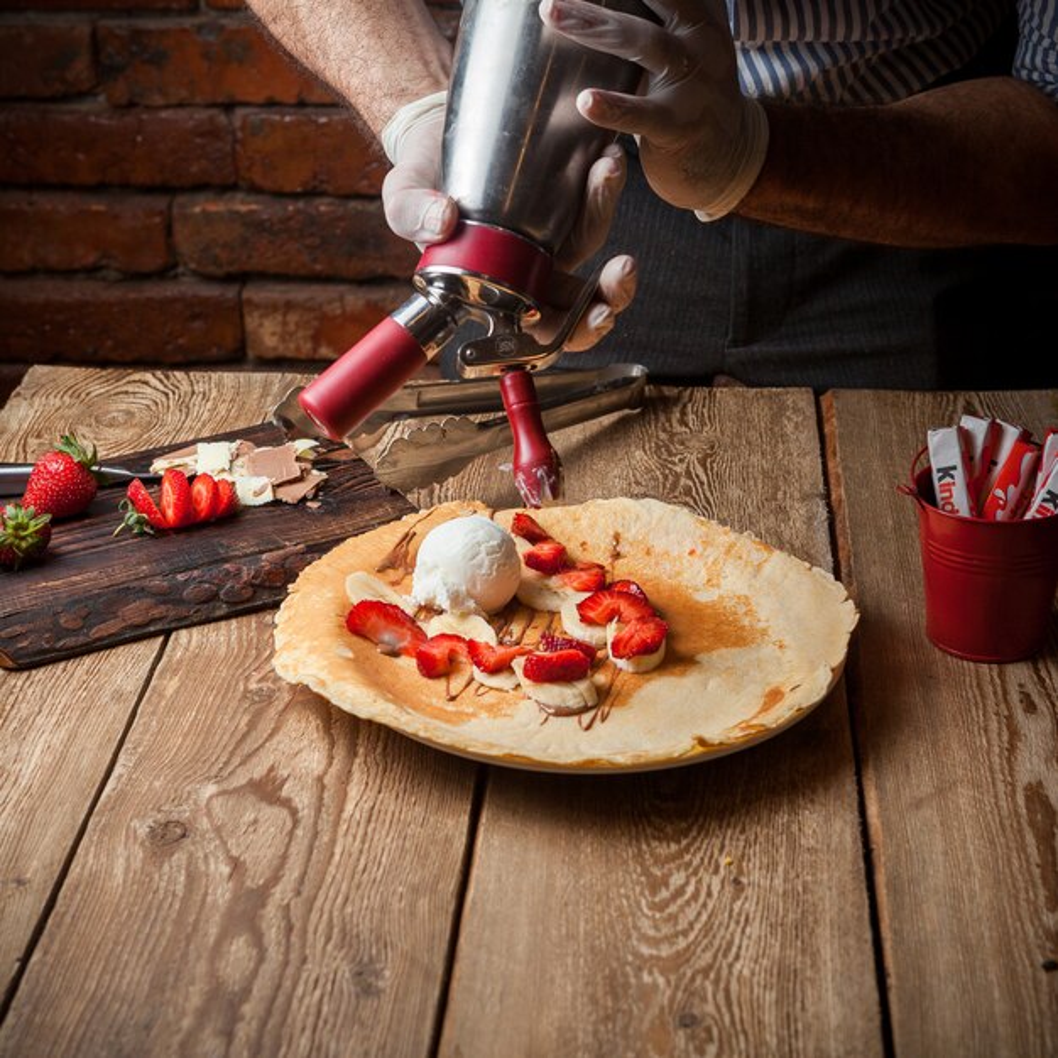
The scoop of vanilla ice cream at (x=467, y=567) — depth (mm)?
1121
Give the depth of the sliced strawberry pile at (x=176, y=502) relative to the camera. Give it in mm.
1233
Distance from camera: which is greater, the spot at (x=342, y=48) or the red and white packaging at (x=999, y=457)?
spot at (x=342, y=48)
Give me the depth of the spot at (x=291, y=742). Give it in mm.
1060
For the log: distance between the scoop of vanilla ice cream at (x=467, y=567) and the red and white packaging at (x=999, y=457) (mm)?
288
For this image, is the crepe at (x=639, y=722) less than 490 mm away from the camera?
Nope
Seen from the camera, which is farther off, the spot at (x=183, y=71) or the spot at (x=115, y=791)?
spot at (x=183, y=71)
